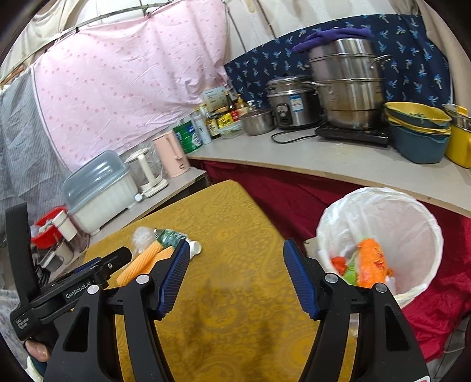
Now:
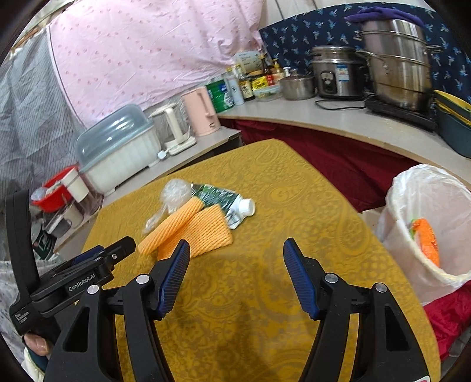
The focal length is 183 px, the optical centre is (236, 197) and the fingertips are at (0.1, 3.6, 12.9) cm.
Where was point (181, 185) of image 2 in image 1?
[145, 232]
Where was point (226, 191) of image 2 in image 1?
[181, 234]
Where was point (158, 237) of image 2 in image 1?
[133, 271]
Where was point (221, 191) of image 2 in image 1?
[177, 235]
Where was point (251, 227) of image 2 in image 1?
[197, 263]
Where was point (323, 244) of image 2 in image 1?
[249, 275]
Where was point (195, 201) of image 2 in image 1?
[155, 244]
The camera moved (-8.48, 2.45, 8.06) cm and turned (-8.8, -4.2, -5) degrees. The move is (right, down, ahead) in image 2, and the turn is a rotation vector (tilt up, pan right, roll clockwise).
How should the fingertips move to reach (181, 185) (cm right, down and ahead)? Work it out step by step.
Match in image 1: (145, 232)
Lens distortion: too large to triangulate
Depth ≈ 31.6 cm
Right of the camera ≈ -9.9 cm
Down from the camera ≈ -2.2 cm
From the fingertips = (right, down, depth) − fingertips = (-9.9, -2.2, 31.6) − (0.1, 3.6, 12.9) = (-10.0, -5.8, 18.7) cm
Between the fingers? no
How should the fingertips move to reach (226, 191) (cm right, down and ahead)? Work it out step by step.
Match in image 1: (181, 234)
Lens distortion: too large to triangulate
Depth ≈ 34.7 cm
Right of the camera = (x − centre x) × depth ÷ focal length = (226 − 236) × 34.7 ÷ 183 = -1.9 cm
Down from the camera = (y − centre y) × depth ÷ focal length = (191 − 197) × 34.7 ÷ 183 = -1.1 cm
From the fingertips = (right, down, depth) − fingertips = (-1.9, -1.1, 34.7) − (0.1, 3.6, 12.9) = (-2.0, -4.7, 21.8) cm
Between the fingers? no
